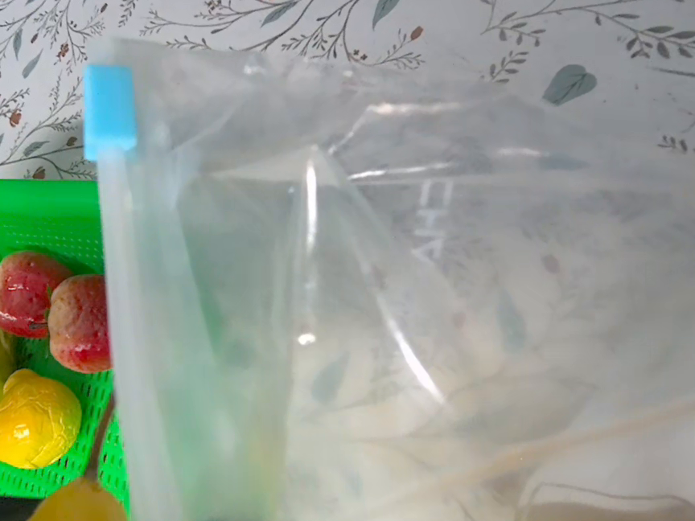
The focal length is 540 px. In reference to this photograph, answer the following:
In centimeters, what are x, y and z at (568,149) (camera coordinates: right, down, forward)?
(10.5, -5.3, 29.7)

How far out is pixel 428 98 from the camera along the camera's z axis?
0.321 m

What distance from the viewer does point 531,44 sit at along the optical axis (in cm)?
31.8

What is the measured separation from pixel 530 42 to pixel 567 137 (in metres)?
0.057

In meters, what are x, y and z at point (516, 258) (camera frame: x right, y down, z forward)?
(0.077, -0.002, 0.284)

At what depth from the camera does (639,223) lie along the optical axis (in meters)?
0.282

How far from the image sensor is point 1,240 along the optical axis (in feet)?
1.129

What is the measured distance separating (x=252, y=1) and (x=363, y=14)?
0.089 meters

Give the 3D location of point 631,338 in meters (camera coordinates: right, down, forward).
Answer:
(0.119, 0.031, 0.268)

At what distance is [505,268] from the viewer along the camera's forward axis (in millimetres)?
283

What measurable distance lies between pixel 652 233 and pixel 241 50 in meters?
0.266

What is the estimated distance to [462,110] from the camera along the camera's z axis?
0.314 meters

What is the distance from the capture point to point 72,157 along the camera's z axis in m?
0.413

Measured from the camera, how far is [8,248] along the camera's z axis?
1.159 ft

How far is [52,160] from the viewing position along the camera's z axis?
418 mm
